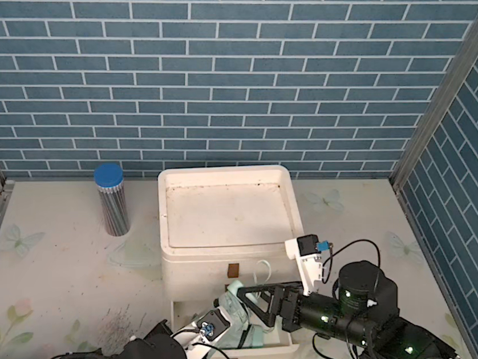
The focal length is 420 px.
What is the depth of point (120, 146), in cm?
118.9
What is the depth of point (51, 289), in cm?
100.8
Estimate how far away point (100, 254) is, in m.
1.074
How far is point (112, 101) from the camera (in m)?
1.065
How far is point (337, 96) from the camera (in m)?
1.065
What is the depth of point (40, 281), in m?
1.028
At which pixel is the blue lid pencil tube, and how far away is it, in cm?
(108, 177), 96.1 cm
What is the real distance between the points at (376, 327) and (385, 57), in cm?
71.5
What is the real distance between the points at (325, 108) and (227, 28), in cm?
34.3
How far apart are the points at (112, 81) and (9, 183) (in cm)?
46.9
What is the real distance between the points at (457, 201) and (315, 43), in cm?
51.7
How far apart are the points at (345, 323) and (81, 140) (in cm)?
84.5
